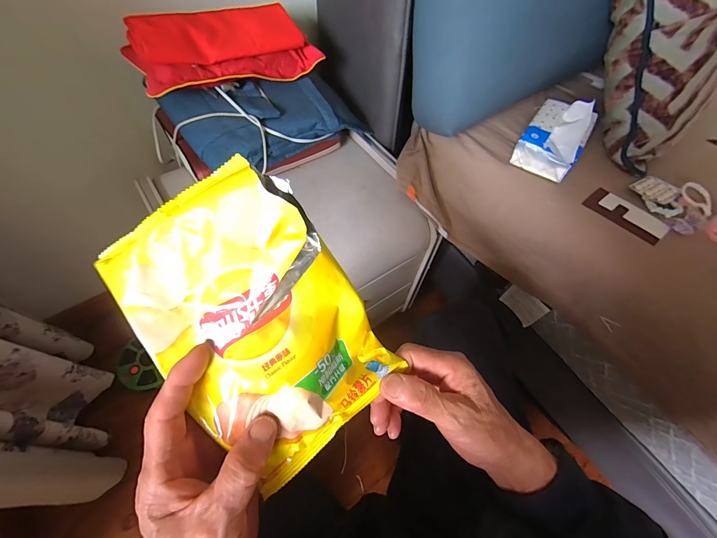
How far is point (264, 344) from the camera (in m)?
0.207
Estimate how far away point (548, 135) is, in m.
0.517
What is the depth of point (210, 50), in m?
0.476
